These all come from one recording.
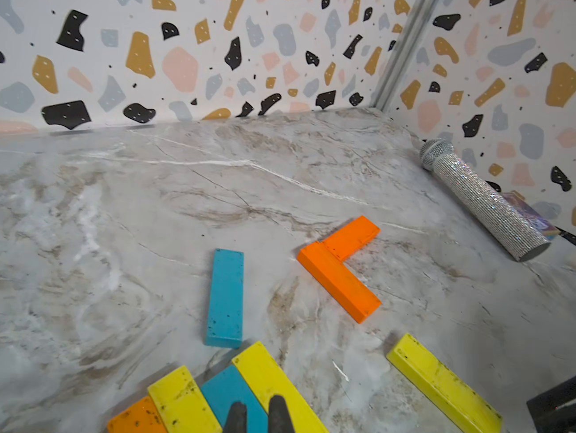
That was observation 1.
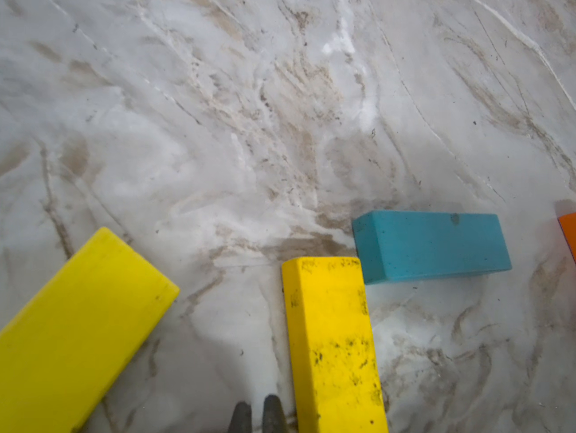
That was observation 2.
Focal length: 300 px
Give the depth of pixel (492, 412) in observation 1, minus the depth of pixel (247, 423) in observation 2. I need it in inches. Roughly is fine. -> 7 inches
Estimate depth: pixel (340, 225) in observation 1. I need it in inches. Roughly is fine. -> 15 inches
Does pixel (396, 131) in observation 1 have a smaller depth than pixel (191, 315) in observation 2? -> No
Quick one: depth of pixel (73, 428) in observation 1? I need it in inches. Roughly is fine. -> 6 inches
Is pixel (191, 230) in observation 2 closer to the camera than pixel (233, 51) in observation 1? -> Yes
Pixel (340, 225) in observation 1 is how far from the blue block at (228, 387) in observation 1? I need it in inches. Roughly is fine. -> 10 inches
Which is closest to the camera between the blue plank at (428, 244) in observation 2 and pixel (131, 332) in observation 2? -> Pixel (131, 332) in observation 2
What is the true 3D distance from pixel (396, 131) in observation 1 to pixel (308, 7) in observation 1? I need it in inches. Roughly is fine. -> 11 inches
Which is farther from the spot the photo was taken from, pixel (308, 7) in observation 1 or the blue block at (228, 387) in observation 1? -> Pixel (308, 7) in observation 1
